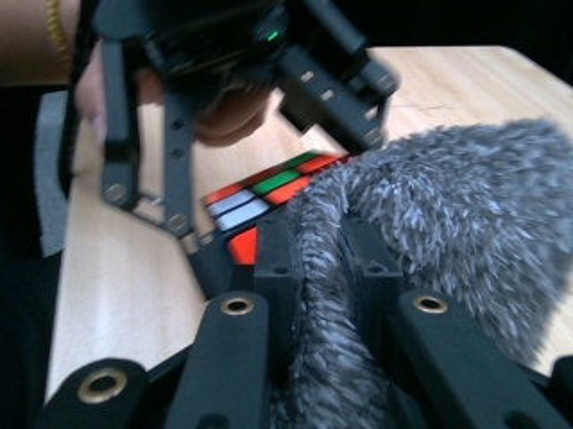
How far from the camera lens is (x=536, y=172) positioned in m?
0.097

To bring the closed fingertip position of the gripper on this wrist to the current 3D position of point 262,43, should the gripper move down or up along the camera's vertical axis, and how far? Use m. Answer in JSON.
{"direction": "up", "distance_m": 0.066}

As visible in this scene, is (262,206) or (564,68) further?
(564,68)

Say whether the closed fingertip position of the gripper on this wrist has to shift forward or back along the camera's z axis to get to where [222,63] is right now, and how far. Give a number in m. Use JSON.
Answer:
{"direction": "forward", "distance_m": 0.020}

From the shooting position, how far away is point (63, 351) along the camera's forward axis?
20.4 cm

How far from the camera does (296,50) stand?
14.2cm

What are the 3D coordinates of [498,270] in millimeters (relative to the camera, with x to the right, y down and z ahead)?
(48, 13, 89)

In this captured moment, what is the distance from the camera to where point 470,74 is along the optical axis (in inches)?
20.09

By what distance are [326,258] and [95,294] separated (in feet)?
0.639

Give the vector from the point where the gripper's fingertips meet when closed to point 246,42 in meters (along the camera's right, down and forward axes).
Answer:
(-0.020, -0.065, 0.019)

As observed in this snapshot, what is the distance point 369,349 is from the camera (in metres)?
0.076

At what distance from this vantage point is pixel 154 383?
0.197 ft

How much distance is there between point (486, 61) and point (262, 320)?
1.990ft

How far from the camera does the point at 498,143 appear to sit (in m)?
0.101

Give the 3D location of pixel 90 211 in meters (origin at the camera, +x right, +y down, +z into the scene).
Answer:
(-0.139, -0.002, 0.273)

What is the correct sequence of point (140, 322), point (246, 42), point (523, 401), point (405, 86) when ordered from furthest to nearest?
point (405, 86) > point (140, 322) > point (246, 42) > point (523, 401)

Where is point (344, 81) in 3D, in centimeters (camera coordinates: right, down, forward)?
(2.3, -5.2, 15.2)

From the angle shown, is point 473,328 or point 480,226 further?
point 480,226

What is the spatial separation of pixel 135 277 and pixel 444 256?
203mm

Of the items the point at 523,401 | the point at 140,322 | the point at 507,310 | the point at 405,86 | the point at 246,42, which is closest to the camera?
the point at 523,401

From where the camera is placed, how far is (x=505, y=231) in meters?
0.091

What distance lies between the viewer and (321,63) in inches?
6.06

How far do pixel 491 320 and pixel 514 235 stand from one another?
0.068ft

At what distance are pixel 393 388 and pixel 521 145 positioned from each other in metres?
0.071

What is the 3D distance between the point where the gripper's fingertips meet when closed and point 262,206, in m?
0.028

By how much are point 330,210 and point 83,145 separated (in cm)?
29.7

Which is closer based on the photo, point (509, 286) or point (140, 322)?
point (509, 286)
